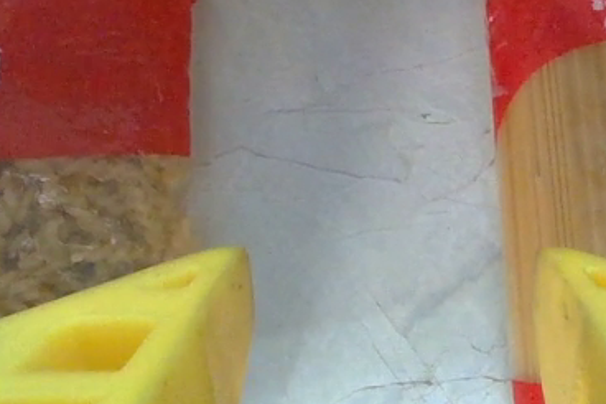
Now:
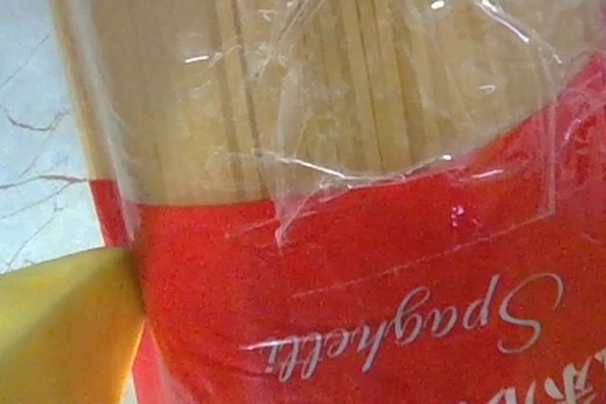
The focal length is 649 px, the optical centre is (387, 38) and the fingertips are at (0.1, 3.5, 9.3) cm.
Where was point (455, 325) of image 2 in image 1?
out of view
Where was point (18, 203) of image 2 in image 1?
[471, 388]
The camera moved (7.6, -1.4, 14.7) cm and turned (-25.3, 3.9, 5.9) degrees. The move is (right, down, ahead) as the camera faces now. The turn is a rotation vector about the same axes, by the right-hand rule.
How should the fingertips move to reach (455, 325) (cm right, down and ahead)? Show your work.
Match in image 1: out of view, so can't triangulate
Depth by eye ≈ 7.9 cm
Right of the camera = (x - centre x) * depth / focal length = (455 - 387) * 7.9 / 649 = 0.8 cm
Down from the camera = (y - centre y) * depth / focal length = (325 - 38) * 7.9 / 649 = 3.5 cm
From the fingertips = (right, down, depth) - fingertips = (0.8, 3.5, 7.9) - (0.1, 3.5, 9.3) = (0.7, 0.0, -1.4) cm
Would the fingertips close on that exact spot? yes
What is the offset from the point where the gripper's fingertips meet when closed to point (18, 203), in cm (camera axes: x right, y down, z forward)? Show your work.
Match in image 1: (471, 388)
Lens distortion: small
Without the rotation = (471, 388) rotated by (25.3, -3.9, -5.9) degrees = (436, 65)
Shift in x = 436 - 18 = 418 px
Pixels from centre = 436 - 387 = 49 px
Depth = (focal length * move right - pixels from centre * move ahead) / shift = (649 * 7.6 - 49 * 14.7) / 418 = (4932.4 - 720.3) / 418 = 4212.1 / 418 = 10.1 cm
Right of the camera = (x - centre x) * depth / focal length = (18 - 387) * 10.1 / 649 = -5.7 cm
Down from the camera = (y - centre y) * depth / focal length = (203 - 38) * 10.1 / 649 = 2.6 cm
From the fingertips = (right, down, depth) - fingertips = (-5.7, 2.6, 10.1) - (0.1, 3.5, 9.3) = (-5.8, -0.9, 0.8) cm
Would the fingertips close on that exact spot? no
